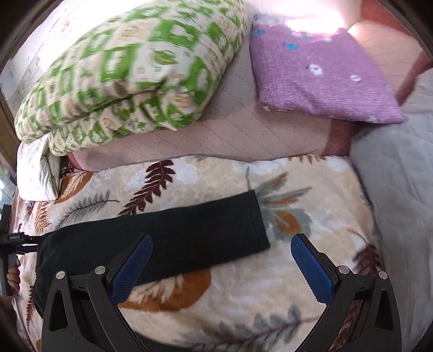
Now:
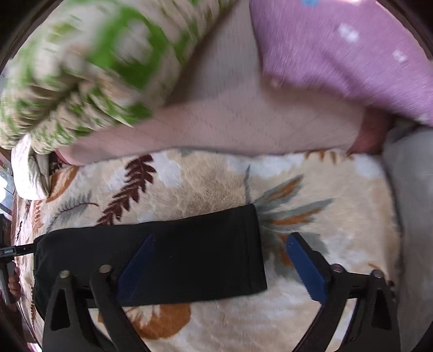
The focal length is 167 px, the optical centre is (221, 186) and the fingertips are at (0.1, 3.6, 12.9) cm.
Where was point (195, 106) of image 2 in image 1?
[211, 123]
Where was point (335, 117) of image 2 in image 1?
[308, 129]
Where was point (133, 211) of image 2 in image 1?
[155, 203]
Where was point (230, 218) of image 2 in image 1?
[237, 201]
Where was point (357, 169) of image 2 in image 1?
[329, 166]
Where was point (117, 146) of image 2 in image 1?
[139, 153]
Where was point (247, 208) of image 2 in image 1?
[249, 194]
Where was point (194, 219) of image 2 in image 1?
[210, 203]
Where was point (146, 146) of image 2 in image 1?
[166, 153]
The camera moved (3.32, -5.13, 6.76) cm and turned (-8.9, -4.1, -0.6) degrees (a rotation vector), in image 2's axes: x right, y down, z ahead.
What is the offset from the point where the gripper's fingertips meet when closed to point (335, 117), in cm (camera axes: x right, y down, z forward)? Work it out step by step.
Match in image 1: (308, 129)
Lens distortion: too large to triangulate
Depth by eye: about 15.1 cm
Right of the camera: about 13.6 cm
Down from the camera: about -8.2 cm
From the fingertips = (right, down, depth) - fingertips = (13.6, -8.2, 15.1) - (0.1, 3.6, 12.9) = (13.5, -11.8, 2.2) cm
Between the fingers? no
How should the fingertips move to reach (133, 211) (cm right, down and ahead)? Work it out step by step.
Match in image 1: (155, 203)
Lens distortion: too large to triangulate
Depth by eye: about 21.5 cm
Right of the camera: about -12.7 cm
Down from the camera: about 3.6 cm
From the fingertips = (right, down, depth) - fingertips = (-12.7, 3.6, 21.5) - (0.1, 3.6, 12.9) = (-12.8, 0.0, 8.6) cm
Between the fingers? no
